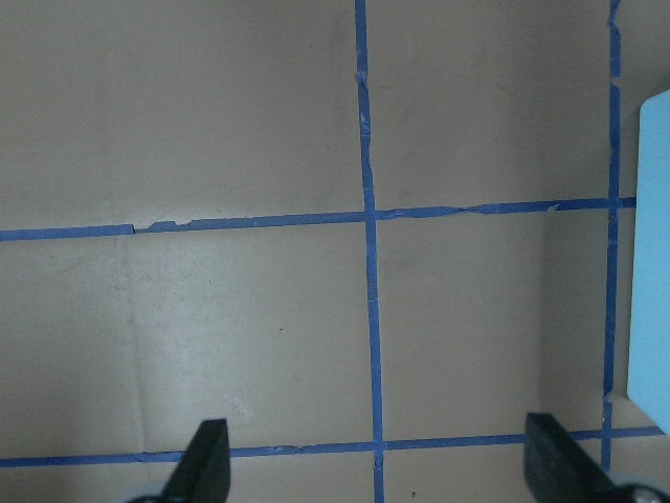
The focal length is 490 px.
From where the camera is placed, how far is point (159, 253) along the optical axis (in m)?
0.480

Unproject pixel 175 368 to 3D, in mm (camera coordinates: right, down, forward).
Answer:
(-165, 118, 498)

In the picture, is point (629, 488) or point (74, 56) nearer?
point (629, 488)

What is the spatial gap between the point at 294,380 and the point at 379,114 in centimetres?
27.9

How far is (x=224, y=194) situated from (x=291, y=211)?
0.067 m

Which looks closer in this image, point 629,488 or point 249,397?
point 629,488

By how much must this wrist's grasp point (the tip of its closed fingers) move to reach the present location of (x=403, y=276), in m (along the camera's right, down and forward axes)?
(0.055, -0.035, 0.324)

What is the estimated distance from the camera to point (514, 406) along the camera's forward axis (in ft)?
1.659

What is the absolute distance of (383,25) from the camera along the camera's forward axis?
1.462 ft

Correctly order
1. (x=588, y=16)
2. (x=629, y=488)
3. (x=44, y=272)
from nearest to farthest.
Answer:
(x=629, y=488)
(x=588, y=16)
(x=44, y=272)

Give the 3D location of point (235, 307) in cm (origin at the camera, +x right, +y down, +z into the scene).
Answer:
(-10.2, 5.5, 48.9)

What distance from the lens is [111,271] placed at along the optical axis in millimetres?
482

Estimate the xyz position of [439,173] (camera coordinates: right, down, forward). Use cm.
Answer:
(9.9, -7.7, 46.8)

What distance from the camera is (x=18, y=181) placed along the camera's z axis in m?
0.468

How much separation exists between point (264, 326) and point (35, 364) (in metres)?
0.239

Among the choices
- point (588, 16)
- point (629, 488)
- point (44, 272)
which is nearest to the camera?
point (629, 488)

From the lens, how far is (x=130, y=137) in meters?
0.461

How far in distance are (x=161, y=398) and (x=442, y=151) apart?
1.238 feet

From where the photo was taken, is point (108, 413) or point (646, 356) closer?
point (646, 356)

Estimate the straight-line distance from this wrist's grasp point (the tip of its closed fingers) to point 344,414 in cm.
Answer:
36.4

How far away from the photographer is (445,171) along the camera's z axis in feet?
1.535

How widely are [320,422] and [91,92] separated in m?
0.395

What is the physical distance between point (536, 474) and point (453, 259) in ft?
1.164

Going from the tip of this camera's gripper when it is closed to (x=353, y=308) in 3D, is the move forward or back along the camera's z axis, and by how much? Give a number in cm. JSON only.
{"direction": "forward", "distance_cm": 32.9}

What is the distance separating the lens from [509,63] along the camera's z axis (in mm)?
452

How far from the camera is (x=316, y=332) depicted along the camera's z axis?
19.42 inches

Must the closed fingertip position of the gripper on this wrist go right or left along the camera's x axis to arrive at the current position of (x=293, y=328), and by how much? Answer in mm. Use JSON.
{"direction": "left", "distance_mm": 55}
